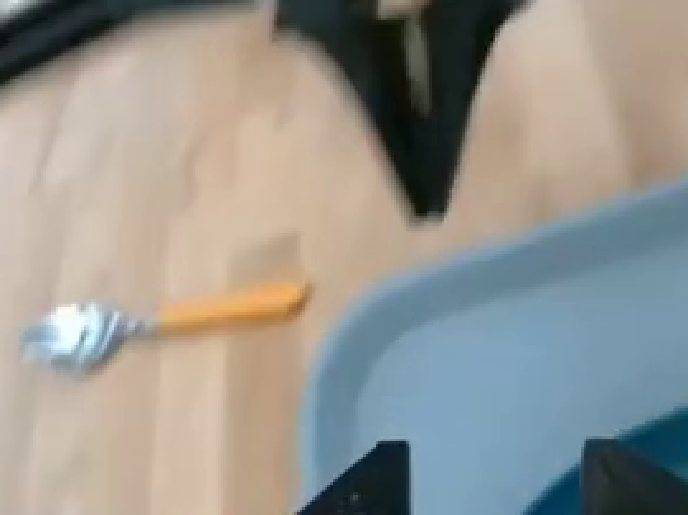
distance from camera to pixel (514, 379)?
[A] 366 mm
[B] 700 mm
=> [A] 366 mm
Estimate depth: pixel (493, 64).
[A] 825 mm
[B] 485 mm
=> [B] 485 mm
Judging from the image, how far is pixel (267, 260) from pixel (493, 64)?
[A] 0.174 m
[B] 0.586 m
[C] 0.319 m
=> [A] 0.174 m
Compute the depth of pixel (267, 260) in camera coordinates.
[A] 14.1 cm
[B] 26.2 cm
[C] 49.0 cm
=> [C] 49.0 cm
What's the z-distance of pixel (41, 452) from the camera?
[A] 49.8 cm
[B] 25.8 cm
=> [A] 49.8 cm
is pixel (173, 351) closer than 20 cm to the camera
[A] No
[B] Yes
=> [A] No
